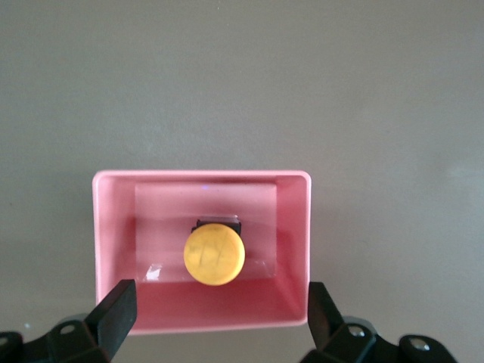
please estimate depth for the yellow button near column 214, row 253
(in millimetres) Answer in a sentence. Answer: Looking through the camera, the yellow button near column 214, row 253 is about 182 mm away.
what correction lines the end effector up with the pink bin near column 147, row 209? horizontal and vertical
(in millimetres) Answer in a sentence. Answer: Getting the TCP in line with the pink bin near column 147, row 209 takes 74 mm left and 25 mm up.
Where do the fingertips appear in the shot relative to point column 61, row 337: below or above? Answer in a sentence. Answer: The fingertips appear above point column 61, row 337 in the shot.
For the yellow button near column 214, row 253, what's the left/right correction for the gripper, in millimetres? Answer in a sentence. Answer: Measured sideways from the fingers, the position of the yellow button near column 214, row 253 is 7 mm left.
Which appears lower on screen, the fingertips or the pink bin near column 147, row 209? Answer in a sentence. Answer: The fingertips are lower in the shot.
